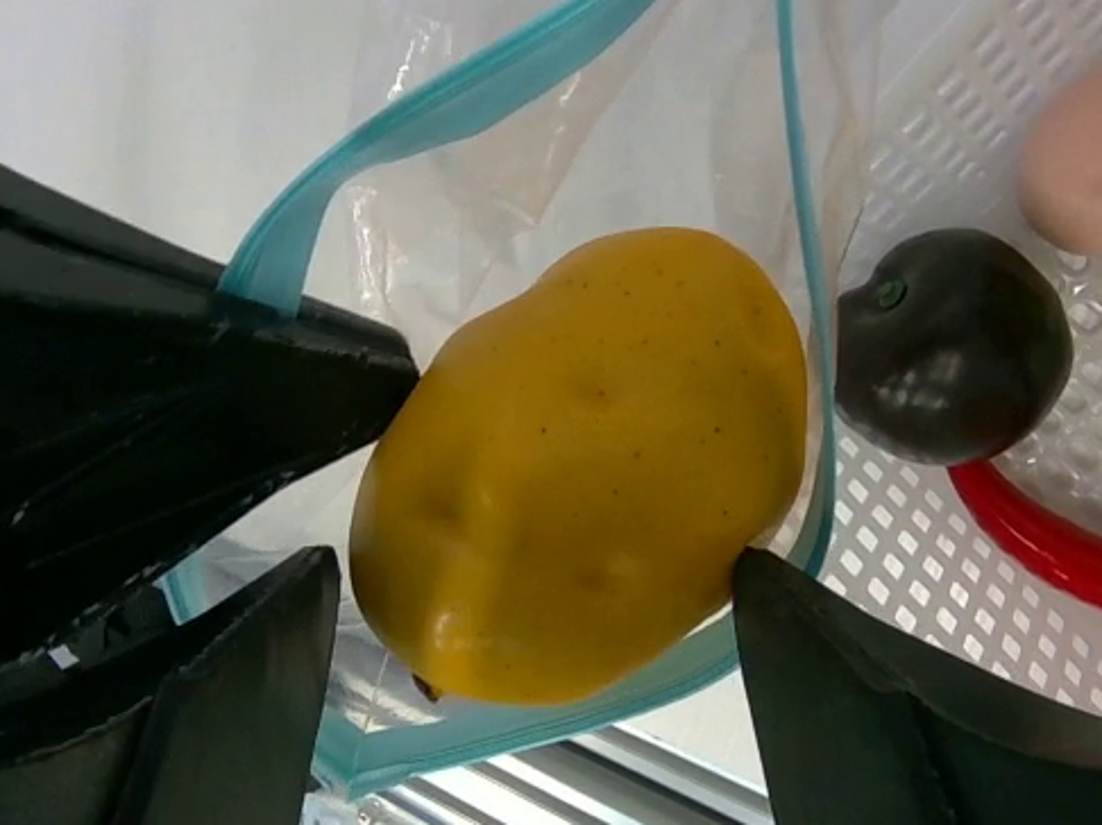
- Check whether the width of the yellow-orange fruit at pixel (579,456) is under 100 mm. True or false?
- true
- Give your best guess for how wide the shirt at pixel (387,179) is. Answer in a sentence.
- I can't find the shirt in this picture.
- distance camera the dark brown fruit at pixel (953,343)
Tell me briefly.
- Roughly 226 mm.
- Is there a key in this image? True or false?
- false
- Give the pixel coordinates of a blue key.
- This image doesn't seem to have a blue key in it.
